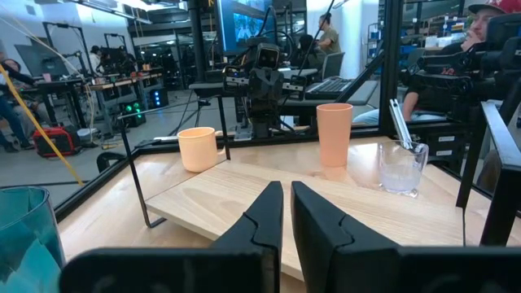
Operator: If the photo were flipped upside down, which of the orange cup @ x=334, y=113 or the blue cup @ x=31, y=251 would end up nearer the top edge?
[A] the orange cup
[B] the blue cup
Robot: [B]
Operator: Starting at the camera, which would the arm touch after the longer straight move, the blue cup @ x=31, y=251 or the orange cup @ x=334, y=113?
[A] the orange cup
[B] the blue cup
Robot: [A]
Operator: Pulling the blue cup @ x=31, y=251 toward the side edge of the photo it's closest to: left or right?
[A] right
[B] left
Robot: [B]
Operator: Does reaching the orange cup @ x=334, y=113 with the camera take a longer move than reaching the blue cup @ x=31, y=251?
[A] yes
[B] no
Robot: [A]
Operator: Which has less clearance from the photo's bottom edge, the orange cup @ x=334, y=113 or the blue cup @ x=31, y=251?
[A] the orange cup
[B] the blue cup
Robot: [B]
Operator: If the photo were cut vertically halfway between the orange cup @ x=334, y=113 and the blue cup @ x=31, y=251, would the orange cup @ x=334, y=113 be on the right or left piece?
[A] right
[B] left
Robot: [A]
